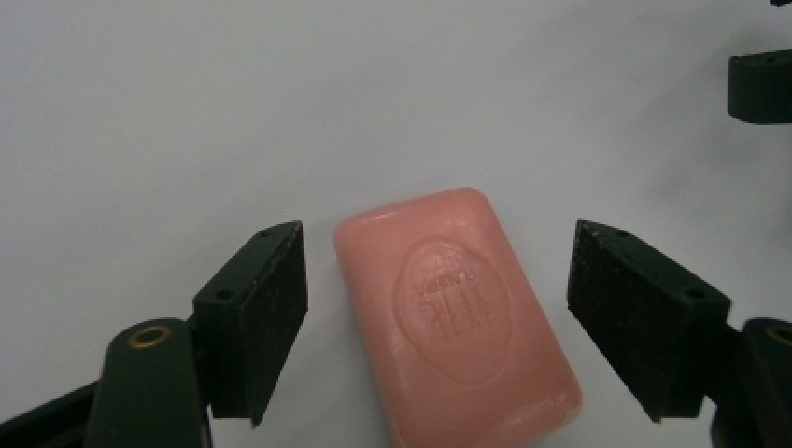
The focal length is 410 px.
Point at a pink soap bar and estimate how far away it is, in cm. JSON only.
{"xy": [479, 389], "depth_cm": 10.3}
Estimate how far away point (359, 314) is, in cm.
11.6
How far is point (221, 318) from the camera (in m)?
0.066
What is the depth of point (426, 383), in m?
0.103
